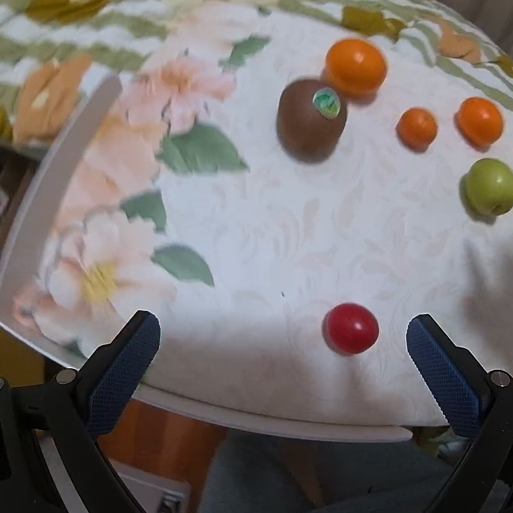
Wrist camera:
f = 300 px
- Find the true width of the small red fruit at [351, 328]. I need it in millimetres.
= 34
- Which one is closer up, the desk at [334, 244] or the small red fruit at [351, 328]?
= small red fruit
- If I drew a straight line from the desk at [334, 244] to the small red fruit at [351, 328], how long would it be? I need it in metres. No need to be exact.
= 0.06
